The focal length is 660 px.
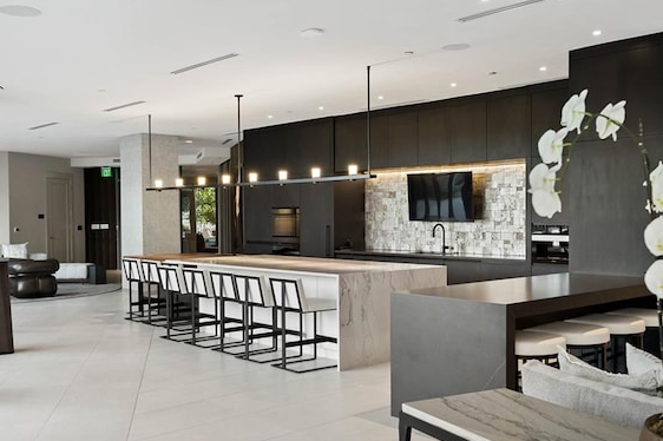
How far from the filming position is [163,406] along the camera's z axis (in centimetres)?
517

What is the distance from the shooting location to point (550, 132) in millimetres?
1554

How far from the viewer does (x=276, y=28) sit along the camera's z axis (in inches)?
217

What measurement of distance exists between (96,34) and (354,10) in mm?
2244

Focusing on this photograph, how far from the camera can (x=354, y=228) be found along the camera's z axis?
1083 centimetres

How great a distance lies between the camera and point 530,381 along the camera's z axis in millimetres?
2541

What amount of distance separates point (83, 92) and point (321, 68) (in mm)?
3218

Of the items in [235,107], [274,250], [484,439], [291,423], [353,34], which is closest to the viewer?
[484,439]

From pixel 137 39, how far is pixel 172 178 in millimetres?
7280

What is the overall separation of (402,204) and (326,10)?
5604mm

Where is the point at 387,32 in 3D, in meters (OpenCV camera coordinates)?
(0.48, -1.59, 5.64)

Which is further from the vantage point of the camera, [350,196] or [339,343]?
[350,196]

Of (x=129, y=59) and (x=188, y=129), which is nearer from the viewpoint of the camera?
(x=129, y=59)

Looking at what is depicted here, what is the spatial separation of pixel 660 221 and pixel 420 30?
14.7ft

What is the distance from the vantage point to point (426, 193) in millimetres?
9675

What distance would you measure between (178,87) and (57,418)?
14.3ft

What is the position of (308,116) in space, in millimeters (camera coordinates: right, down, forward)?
(-364, -1657, 10582)

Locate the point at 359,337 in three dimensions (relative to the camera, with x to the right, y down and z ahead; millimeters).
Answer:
(276, 1165, 6581)

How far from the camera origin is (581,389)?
2.35 metres

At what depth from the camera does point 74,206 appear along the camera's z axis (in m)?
18.2

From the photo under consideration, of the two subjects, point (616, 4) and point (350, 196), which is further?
point (350, 196)

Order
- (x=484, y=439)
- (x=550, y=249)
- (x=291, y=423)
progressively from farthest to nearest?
(x=550, y=249), (x=291, y=423), (x=484, y=439)

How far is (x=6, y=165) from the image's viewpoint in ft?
52.2
